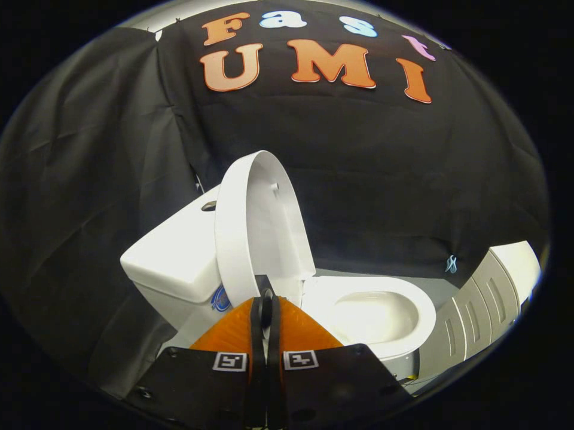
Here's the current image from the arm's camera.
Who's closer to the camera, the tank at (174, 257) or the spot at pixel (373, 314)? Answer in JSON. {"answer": "tank at (174, 257)"}
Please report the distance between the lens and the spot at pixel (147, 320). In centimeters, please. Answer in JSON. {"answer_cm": 61.8}
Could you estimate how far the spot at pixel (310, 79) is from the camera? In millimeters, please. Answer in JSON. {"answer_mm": 704}
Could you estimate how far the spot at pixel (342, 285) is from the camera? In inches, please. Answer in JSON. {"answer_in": 21.4}
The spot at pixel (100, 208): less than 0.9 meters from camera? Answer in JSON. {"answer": true}
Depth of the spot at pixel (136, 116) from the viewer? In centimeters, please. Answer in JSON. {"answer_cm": 59.2}
